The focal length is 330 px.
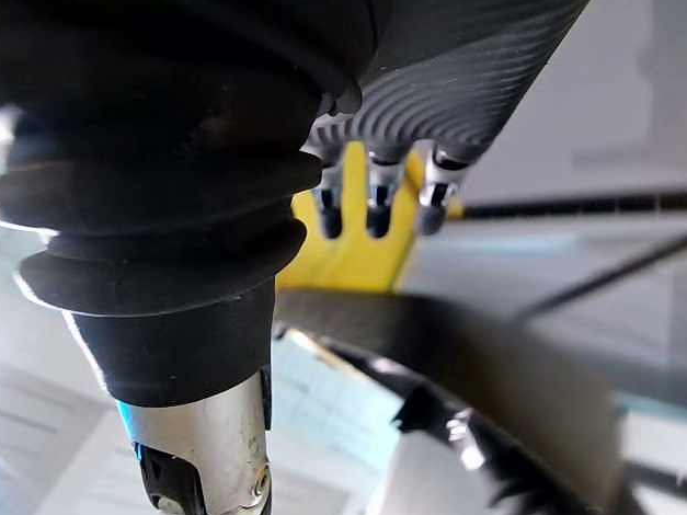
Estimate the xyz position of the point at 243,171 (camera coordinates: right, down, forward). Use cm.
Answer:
(-1.6, -1.4, 5.5)

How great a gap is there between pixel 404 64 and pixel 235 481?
0.110 m

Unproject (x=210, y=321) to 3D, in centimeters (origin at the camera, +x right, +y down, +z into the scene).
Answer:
(-2.9, 1.4, 7.1)

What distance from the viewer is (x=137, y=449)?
8.2cm

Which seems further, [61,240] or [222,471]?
[222,471]

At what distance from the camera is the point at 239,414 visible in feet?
0.278

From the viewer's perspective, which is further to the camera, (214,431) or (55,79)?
(214,431)

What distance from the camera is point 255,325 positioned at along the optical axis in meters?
0.079

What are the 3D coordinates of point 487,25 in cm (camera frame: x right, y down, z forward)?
(2.4, -3.9, 5.8)

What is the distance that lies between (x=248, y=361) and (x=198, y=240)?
0.037 metres

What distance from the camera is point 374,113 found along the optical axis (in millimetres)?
83

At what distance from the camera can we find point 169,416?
0.077m

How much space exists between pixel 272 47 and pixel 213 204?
0.024m

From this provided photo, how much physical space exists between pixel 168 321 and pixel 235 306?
14mm

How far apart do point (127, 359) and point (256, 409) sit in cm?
3.6

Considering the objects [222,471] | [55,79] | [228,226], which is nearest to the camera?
[55,79]

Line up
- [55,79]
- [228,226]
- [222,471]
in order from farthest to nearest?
[222,471] → [228,226] → [55,79]

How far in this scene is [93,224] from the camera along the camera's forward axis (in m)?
0.047

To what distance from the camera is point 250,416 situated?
8.7cm

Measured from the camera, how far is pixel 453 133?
3.74 inches

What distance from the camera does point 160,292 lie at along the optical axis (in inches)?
2.24

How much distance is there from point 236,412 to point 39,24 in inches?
3.23

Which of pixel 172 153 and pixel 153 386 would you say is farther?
pixel 153 386
